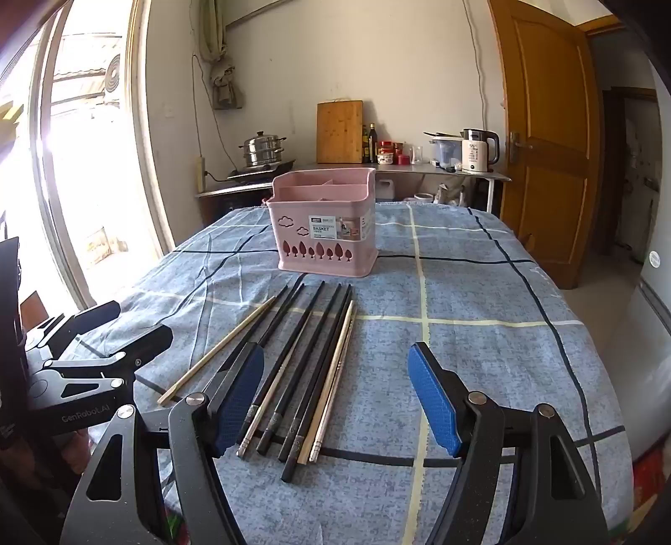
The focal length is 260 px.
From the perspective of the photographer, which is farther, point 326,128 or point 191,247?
point 326,128

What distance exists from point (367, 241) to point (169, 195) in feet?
4.58

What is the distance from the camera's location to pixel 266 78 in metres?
1.36

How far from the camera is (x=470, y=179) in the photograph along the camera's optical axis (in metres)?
1.40

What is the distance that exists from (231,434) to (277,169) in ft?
4.90

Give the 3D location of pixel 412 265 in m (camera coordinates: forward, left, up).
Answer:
(0.371, -0.117, 0.024)

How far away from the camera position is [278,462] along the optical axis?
14.9cm

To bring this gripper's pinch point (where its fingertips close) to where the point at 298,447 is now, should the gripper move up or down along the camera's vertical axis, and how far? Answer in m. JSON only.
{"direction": "down", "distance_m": 0.082}

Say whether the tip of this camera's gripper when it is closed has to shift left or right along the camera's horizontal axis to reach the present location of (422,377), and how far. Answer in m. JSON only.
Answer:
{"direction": "right", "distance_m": 0.035}

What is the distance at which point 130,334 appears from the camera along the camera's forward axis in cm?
27.2

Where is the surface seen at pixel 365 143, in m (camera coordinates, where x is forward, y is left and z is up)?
(1.471, -0.198, 0.882)

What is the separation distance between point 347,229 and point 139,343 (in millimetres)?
269

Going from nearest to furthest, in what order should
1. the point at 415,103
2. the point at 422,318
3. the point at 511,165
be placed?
the point at 422,318, the point at 511,165, the point at 415,103

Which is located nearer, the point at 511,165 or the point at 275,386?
the point at 275,386

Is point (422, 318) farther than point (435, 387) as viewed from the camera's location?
Yes

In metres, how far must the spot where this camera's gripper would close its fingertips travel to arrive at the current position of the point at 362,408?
0.09

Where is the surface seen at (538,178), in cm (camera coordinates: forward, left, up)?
(103.2, -116.3, 58.7)

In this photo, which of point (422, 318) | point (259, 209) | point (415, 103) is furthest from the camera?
point (415, 103)

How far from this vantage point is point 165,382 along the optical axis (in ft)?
0.69

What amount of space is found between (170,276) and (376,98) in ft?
5.21

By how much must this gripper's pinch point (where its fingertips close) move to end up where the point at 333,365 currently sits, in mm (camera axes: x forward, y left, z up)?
(96, 1, -39)

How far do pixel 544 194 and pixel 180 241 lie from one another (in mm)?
2199

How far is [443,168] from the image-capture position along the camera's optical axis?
1.22 metres

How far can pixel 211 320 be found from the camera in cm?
29.5

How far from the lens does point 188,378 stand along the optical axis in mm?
217

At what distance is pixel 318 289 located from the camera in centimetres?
33.1

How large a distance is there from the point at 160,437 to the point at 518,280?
0.41m
